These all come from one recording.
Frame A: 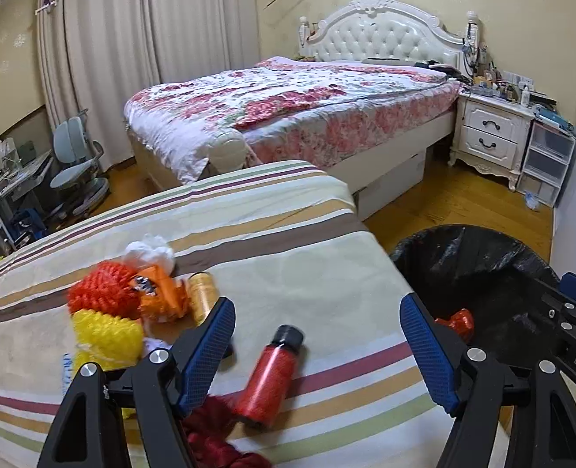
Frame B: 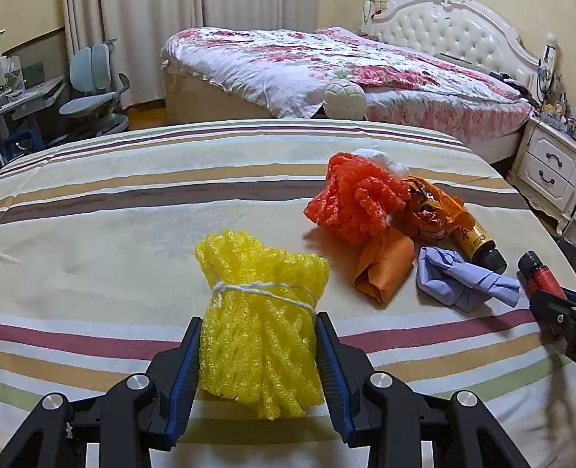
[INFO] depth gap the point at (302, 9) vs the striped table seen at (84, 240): 2.351 meters
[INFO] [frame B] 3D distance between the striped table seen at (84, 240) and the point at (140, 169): 0.111 meters
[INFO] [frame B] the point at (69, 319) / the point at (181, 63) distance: 1.498 meters
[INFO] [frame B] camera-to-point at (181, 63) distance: 1.258 meters
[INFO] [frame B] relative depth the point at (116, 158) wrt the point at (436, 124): -0.541 meters
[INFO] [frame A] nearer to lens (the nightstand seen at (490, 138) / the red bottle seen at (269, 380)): the red bottle
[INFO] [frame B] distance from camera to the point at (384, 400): 0.068 meters
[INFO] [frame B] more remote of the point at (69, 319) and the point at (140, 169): the point at (140, 169)
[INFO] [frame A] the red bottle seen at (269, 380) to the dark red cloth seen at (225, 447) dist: 0.049 meters
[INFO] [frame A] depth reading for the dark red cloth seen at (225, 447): 0.111 meters
